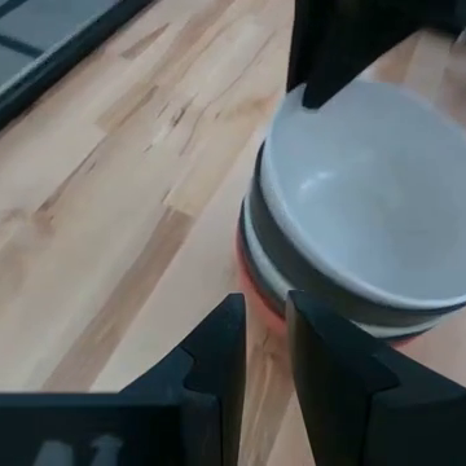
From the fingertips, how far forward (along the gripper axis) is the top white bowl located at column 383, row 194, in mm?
161

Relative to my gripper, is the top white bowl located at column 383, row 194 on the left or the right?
right

